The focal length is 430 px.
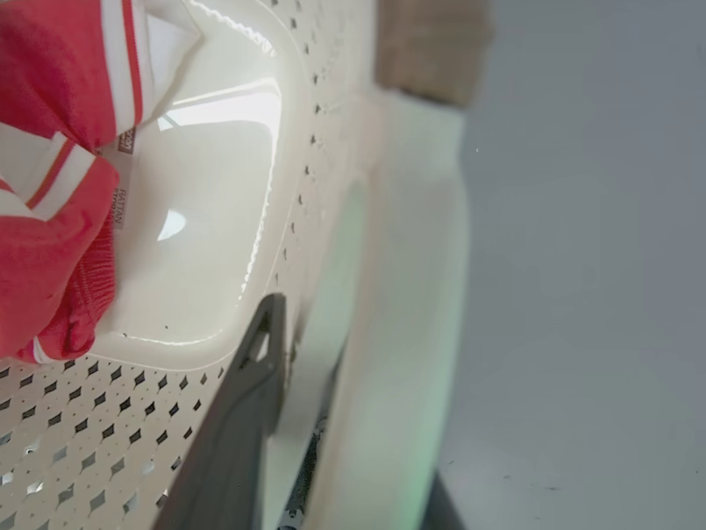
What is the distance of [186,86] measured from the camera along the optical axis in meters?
0.203

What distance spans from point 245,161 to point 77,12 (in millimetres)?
92

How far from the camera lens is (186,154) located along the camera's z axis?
8.38 inches

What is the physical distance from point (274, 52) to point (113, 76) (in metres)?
0.073

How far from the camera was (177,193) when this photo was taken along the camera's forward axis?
0.217 m

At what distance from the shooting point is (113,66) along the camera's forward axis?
175mm

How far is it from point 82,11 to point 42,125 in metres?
0.049

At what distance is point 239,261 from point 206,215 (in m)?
0.030

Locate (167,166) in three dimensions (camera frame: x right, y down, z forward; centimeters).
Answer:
(-9.5, -5.1, 21.3)

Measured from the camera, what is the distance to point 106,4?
6.56 inches

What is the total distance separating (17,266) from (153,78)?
0.099 metres

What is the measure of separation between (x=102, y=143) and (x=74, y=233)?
52 mm

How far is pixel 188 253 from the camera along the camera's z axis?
8.91 inches

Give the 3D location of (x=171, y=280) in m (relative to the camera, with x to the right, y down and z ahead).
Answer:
(-0.100, 0.008, 0.228)

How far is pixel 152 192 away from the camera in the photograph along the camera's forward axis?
21.5 cm

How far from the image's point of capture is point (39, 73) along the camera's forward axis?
0.165 m

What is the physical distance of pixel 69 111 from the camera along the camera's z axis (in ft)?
0.570

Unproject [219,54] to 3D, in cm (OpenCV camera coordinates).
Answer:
(-6.3, -9.9, 20.1)
